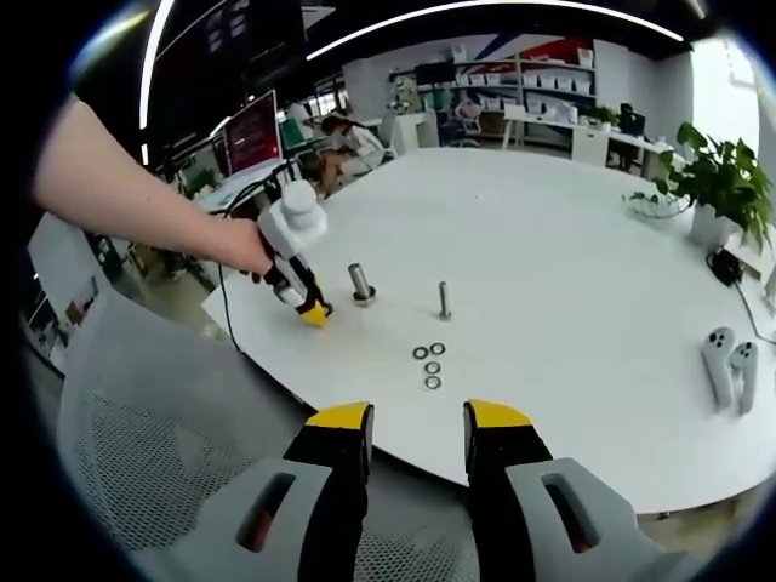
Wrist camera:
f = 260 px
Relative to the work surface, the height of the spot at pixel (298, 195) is 196 millimeters.
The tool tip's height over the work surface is 139 millimeters.
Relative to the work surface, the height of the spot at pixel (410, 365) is 0 millimeters.
